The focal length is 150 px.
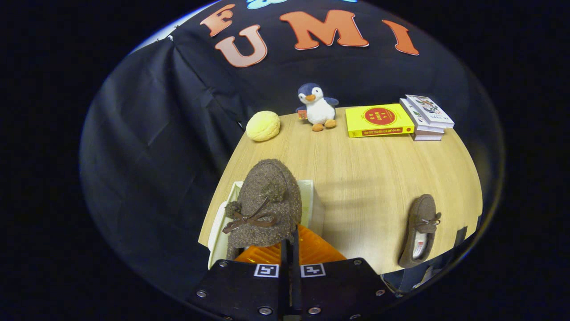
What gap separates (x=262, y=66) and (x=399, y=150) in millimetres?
839

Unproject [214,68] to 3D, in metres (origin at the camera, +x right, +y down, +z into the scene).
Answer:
(-0.510, -0.753, 0.657)

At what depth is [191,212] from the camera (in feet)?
2.401

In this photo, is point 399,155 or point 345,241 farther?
point 399,155

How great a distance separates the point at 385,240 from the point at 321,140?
1.525 feet

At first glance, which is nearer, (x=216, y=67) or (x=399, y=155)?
(x=399, y=155)

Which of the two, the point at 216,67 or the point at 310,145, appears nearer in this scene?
the point at 310,145

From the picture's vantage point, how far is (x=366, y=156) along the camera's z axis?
452 millimetres

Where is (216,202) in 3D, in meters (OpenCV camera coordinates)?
(-0.321, 0.180, 0.555)

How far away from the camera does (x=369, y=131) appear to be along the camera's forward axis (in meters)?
0.466

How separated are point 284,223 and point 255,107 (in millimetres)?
1027

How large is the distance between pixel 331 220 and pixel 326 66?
30.89 inches

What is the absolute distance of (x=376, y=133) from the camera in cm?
46.1

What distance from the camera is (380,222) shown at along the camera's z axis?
0.308 metres

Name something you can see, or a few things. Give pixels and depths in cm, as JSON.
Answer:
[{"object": "open storage box", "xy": [307, 195], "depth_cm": 25.2}, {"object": "yellow book", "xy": [378, 121], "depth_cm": 46.1}, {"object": "wooden table", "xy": [364, 178], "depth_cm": 40.8}, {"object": "penguin toy", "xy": [316, 106], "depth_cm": 54.8}, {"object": "yellow round plush", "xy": [262, 126], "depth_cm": 60.5}, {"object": "brown fuzzy shoe", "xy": [267, 200], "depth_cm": 13.3}]

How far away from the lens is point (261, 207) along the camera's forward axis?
0.129m

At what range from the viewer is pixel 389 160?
0.410m

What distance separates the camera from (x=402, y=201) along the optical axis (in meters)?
0.317
